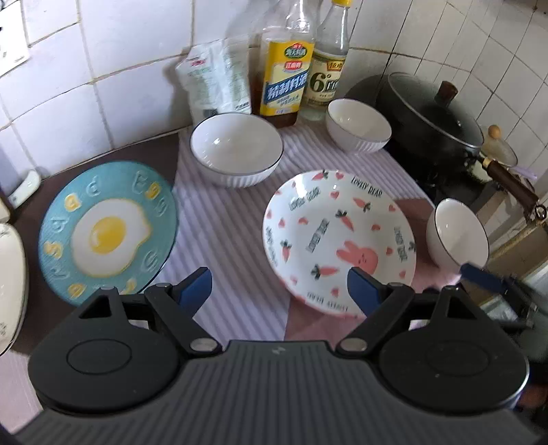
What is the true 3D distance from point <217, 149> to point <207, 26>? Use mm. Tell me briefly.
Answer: Roughly 175 millimeters in a straight line.
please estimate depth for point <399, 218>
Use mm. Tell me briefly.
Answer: Roughly 314 millimeters from the viewpoint.
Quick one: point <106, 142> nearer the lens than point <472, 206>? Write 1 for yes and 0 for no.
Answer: 1
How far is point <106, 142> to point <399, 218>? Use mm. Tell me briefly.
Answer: Roughly 444 millimeters.
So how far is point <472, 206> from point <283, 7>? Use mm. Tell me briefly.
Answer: Best guess: 571 millimeters.
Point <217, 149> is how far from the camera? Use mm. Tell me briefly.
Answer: 325 millimeters or so.
